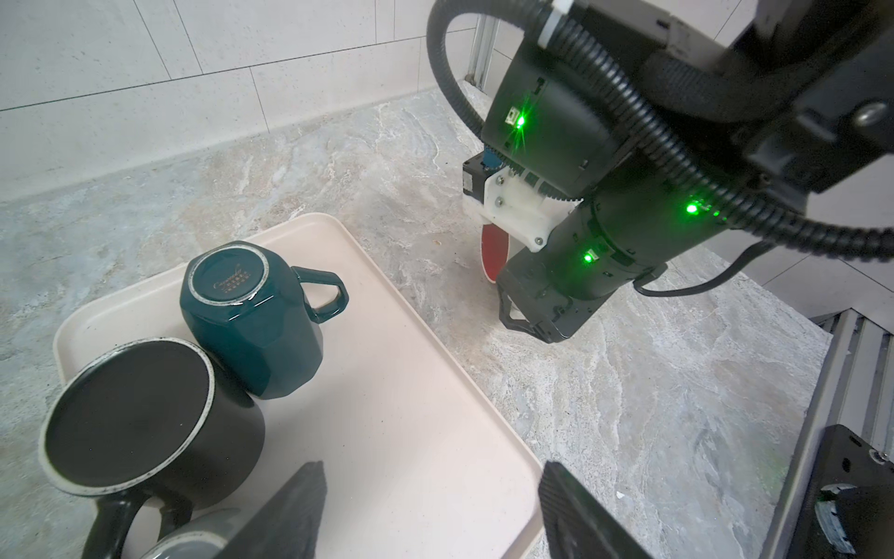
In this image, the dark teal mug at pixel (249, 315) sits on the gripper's left.
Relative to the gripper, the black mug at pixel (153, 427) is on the left.
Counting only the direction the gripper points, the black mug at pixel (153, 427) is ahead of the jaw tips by 55 mm.
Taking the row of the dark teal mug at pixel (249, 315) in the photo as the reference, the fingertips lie below it.
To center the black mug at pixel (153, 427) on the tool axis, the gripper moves 148 mm left and 46 mm down.
